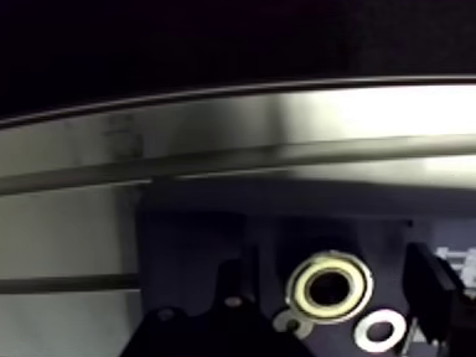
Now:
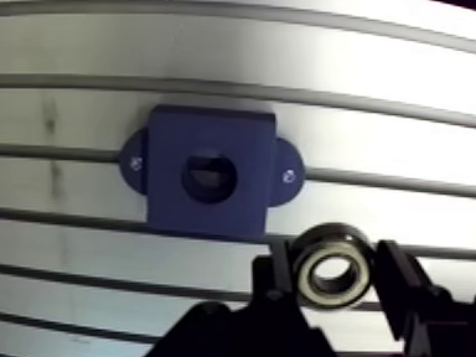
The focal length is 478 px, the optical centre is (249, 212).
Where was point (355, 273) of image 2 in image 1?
moved
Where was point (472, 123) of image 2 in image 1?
[44, 282]
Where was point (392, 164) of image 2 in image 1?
out of view
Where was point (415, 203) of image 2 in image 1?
out of view
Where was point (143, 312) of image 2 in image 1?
out of view
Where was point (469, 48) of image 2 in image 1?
out of view
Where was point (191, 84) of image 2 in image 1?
out of view
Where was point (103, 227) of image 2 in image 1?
out of view
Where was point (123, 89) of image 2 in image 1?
out of view
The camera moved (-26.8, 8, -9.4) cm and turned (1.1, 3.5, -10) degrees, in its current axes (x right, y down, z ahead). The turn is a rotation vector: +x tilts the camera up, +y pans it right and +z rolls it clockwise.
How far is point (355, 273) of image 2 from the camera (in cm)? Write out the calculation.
Same point in image 1: it moved, so can't triangulate
Depth by eye ≈ 17.6 cm
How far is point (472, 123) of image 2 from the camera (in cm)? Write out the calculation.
Same point in image 1: (44, 282)
Lens distortion: too large to triangulate
Depth by eye ≈ 29.7 cm
